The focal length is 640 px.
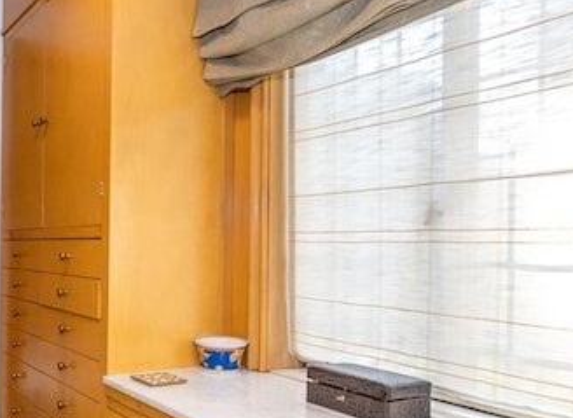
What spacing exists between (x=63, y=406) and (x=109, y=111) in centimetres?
106

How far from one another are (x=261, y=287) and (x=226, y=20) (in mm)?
833

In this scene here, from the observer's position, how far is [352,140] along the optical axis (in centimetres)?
186

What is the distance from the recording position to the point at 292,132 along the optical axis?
202cm

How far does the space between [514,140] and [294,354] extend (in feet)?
3.01

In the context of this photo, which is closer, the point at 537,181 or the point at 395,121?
the point at 537,181

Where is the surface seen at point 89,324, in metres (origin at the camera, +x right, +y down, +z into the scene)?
(-0.64, 0.38, 2.01)

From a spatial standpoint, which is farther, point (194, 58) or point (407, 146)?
point (194, 58)

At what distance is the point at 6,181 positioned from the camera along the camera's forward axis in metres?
2.91

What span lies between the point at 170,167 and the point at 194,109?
8.6 inches

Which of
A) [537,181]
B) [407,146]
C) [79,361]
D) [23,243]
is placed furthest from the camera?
[23,243]

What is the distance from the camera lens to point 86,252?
2.05 metres

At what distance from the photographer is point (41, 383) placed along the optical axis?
7.89ft

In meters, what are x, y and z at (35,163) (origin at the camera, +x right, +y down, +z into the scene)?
(-1.03, -0.19, 2.53)

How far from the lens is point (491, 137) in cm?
154

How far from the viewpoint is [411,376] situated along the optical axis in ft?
5.20

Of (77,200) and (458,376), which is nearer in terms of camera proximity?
(458,376)

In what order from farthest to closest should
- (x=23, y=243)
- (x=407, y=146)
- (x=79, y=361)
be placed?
(x=23, y=243) > (x=79, y=361) > (x=407, y=146)

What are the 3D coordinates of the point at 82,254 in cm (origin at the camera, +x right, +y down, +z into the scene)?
(-69, 15, 208)

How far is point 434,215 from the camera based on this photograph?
5.41 ft

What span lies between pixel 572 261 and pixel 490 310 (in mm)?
221

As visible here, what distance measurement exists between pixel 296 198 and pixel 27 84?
1.43 m

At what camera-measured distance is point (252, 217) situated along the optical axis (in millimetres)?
2062
